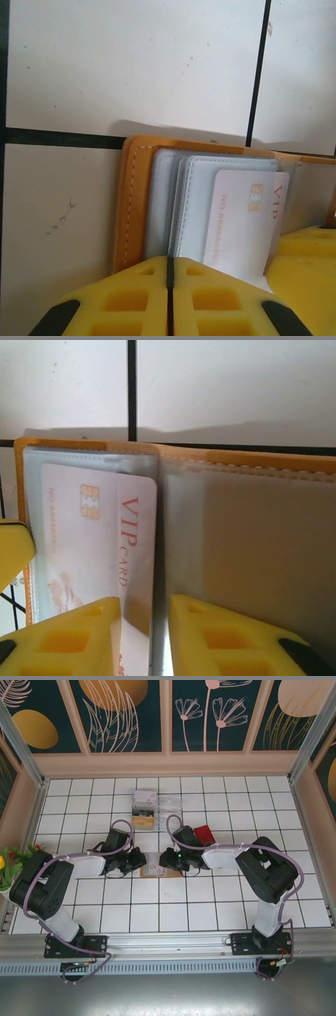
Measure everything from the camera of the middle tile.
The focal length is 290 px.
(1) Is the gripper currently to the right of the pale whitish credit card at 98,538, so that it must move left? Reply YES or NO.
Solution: YES
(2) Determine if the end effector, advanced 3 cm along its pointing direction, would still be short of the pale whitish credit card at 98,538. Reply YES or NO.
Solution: NO
